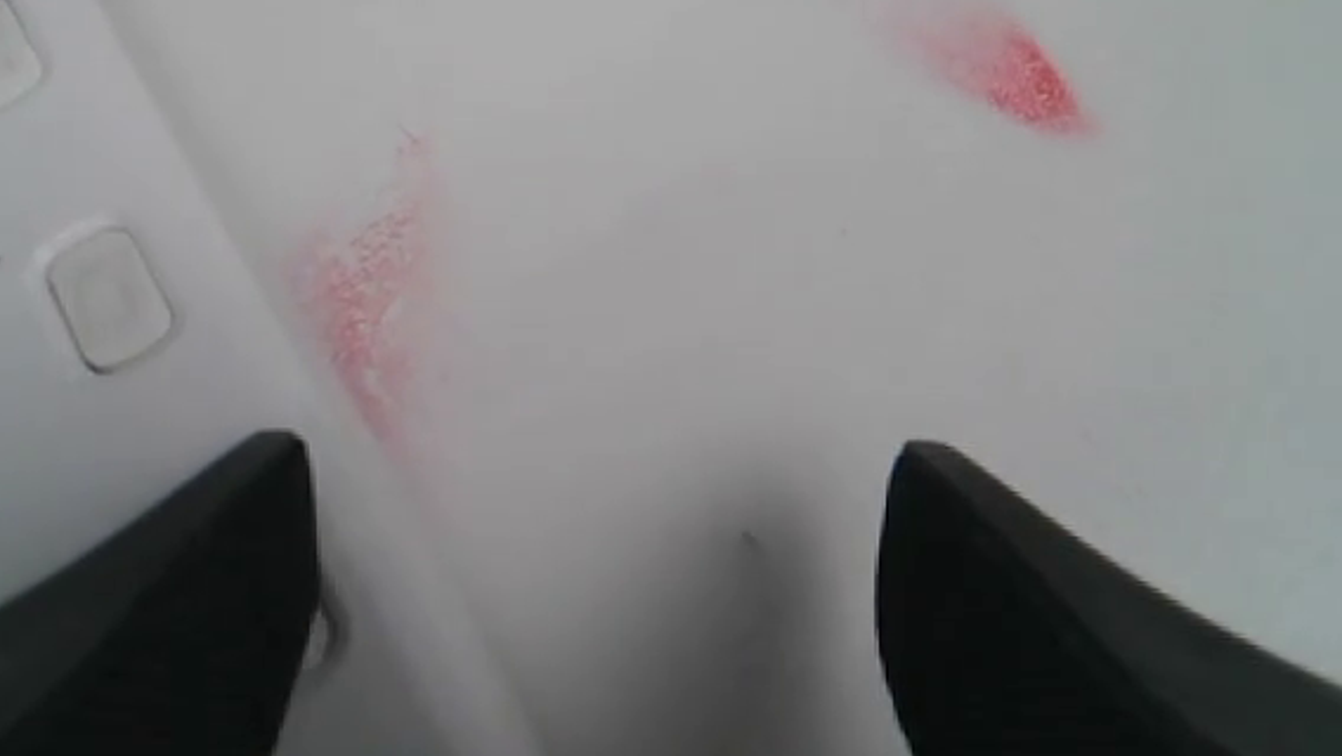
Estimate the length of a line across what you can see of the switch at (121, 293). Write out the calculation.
True size ≈ 1.1 cm
Edge pixels: (68, 320), (152, 278)
Size in the image = √((152 − 68)² + (320 − 278)²) = 94 px
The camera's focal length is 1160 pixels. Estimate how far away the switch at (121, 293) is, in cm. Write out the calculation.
Distance from the camera = focal length × true size / size in the image = 1160 × 1.1 / 94 = 13.6 cm
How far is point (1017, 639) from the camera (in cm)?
8.8
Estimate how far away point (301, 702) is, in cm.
11.8
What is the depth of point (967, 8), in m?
0.17
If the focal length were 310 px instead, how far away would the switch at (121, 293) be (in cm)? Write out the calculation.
Distance from the camera = focal length × true size / size in the image = 310 × 1.1 / 94 = 3.6 cm
